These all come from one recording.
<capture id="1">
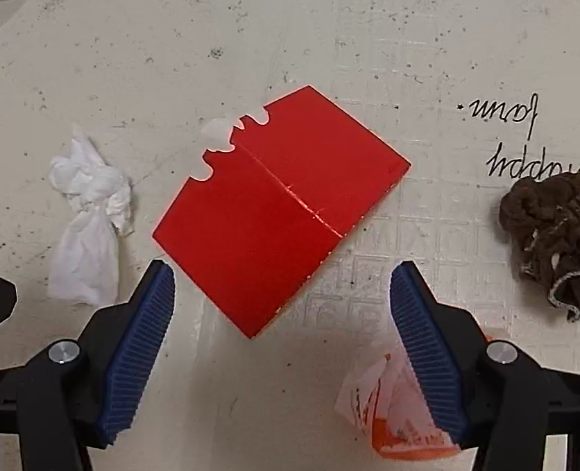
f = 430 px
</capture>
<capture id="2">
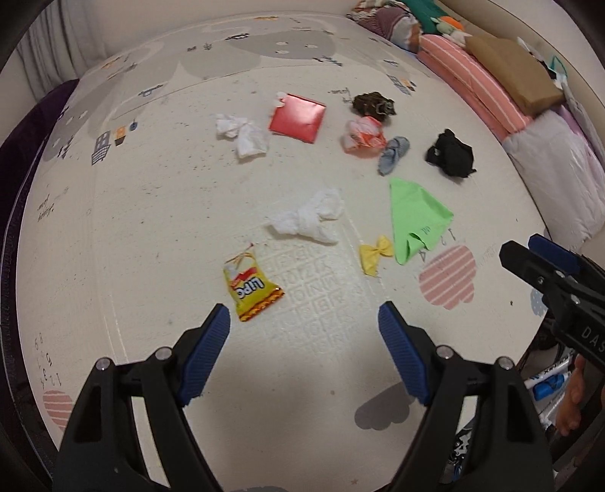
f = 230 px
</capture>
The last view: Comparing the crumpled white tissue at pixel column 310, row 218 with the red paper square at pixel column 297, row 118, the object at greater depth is the red paper square.
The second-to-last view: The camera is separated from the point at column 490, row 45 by 26.9cm.
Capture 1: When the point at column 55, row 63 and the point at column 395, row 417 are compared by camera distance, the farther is the point at column 55, row 63.
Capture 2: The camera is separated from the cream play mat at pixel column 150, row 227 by 31.0cm.
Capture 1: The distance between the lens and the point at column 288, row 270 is 22.5cm.
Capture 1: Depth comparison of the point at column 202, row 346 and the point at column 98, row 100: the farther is the point at column 98, row 100.
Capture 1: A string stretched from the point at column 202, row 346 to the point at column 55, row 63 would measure 28.2cm.
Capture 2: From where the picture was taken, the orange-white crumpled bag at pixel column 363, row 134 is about 37.0cm away.
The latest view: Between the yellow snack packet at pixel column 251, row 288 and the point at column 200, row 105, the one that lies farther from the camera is the point at column 200, row 105.
